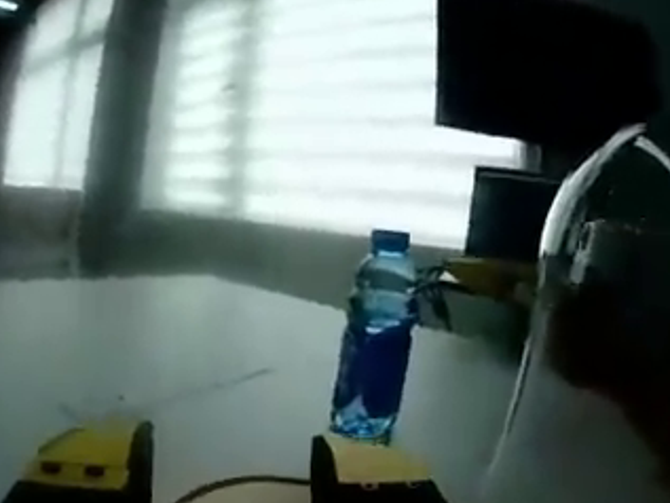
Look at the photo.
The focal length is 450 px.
How much distance separates the camera from pixel column 165, row 174 (mm)? Reply in plain English.
Answer: That's 2074mm.
How far is the Mizone bottle at pixel column 370, row 341 from where the picture was taken (mm)? Reply in plain English.
Answer: 428mm.
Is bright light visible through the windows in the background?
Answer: Yes, bright light is visible through the windows in the background.
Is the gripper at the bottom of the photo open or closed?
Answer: The gripper is open.
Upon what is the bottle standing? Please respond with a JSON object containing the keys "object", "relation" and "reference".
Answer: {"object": "bottle", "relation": "on", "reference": "white table"}
